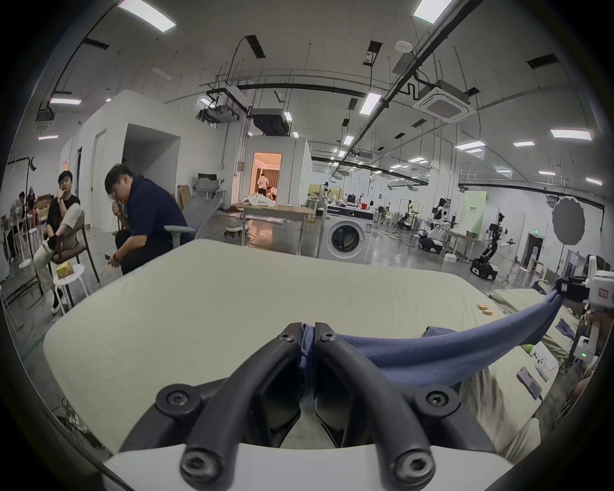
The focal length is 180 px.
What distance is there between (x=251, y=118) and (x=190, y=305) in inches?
258.04

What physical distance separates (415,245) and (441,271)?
2.274m

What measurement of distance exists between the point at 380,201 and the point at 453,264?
16.125 ft

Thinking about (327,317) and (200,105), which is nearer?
(327,317)

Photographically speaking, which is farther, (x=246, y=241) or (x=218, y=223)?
(x=218, y=223)

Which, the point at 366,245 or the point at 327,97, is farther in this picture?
the point at 327,97

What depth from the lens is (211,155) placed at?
543.9 cm

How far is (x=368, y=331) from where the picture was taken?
0.523 meters

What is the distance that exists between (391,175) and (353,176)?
71.82 inches

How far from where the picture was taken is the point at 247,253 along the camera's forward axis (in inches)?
40.16

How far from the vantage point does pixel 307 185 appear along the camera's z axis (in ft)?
25.509

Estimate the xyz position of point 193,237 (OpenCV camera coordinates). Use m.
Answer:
(-0.898, -0.067, 1.257)

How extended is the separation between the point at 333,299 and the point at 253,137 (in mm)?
7494

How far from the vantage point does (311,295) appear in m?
0.700

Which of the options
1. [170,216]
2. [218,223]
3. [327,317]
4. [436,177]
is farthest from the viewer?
[436,177]

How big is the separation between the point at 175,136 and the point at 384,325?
6.120 meters

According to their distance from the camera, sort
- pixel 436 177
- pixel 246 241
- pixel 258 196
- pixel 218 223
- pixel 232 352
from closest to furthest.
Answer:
pixel 232 352 < pixel 258 196 < pixel 246 241 < pixel 218 223 < pixel 436 177

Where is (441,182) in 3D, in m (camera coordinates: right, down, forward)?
(5.185, -2.452, 5.518)

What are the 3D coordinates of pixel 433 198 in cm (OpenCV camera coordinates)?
(490.3, -184.1, 583.0)

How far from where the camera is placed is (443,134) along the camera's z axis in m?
4.969

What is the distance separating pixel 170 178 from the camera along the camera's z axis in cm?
411.8

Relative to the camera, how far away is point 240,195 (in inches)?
271.84

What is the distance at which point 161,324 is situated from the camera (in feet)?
1.231
